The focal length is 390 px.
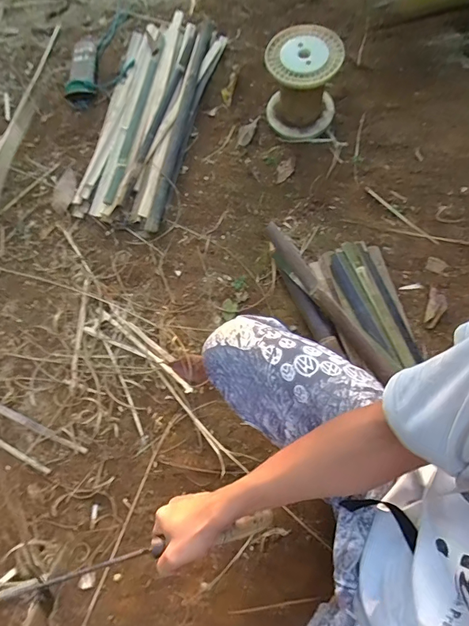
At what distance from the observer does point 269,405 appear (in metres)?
0.555

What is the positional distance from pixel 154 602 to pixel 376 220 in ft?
3.230

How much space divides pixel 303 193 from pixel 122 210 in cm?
50.6

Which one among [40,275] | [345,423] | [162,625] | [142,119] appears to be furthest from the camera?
[142,119]

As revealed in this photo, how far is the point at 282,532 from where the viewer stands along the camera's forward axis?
743mm

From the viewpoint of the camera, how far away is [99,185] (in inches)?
43.83

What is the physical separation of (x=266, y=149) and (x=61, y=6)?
3.697ft

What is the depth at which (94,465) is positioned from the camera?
2.691 ft

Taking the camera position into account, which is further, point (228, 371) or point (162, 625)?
point (162, 625)

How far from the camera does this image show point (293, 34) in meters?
1.080

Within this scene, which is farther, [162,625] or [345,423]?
[162,625]

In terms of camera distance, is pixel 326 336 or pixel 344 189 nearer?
pixel 326 336

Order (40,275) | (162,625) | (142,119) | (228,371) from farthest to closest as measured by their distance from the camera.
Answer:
(142,119)
(40,275)
(162,625)
(228,371)

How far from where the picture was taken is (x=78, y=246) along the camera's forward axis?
1.081 metres

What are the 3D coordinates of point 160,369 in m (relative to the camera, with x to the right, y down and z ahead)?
(-0.169, 0.128, 0.887)

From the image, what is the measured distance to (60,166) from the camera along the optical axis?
1197 millimetres

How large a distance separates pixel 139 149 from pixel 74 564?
103.7 centimetres

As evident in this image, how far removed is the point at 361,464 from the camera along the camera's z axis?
0.425 meters

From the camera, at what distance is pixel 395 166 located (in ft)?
3.609

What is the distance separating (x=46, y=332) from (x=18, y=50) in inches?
46.73

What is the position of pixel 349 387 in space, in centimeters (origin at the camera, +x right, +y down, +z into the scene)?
(16.0, 10.4, 54.2)

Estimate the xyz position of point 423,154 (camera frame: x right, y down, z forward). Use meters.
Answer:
(0.538, -0.451, 1.107)

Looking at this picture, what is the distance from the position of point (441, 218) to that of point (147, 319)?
2.607ft
